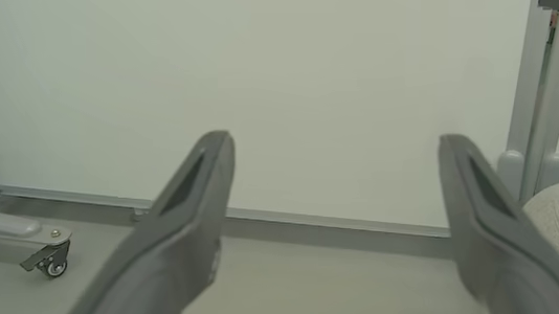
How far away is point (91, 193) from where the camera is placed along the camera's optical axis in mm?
975

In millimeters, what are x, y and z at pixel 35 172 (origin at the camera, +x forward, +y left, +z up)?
(978, 445, -26)

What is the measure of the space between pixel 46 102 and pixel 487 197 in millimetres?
926

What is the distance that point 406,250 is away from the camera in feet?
2.984

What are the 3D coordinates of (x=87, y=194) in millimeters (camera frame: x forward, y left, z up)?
(977, 348, -66)

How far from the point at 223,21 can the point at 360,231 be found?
435mm

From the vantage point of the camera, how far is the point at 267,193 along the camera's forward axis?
2.938 feet

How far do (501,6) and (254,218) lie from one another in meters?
0.532

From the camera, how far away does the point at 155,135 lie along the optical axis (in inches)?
34.95

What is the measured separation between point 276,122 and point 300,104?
2.06 inches

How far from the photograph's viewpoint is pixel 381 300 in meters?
0.813

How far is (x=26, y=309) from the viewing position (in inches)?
32.83

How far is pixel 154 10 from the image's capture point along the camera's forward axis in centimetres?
78.6

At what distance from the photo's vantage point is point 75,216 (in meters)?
1.032

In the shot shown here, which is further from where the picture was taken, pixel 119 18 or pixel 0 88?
pixel 0 88

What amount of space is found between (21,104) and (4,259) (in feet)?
0.873

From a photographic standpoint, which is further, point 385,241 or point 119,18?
point 385,241

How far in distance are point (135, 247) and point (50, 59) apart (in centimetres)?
87.0

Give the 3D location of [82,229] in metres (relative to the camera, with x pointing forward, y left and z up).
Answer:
(1.008, 0.367, -0.134)

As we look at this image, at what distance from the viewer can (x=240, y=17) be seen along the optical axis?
76.2cm
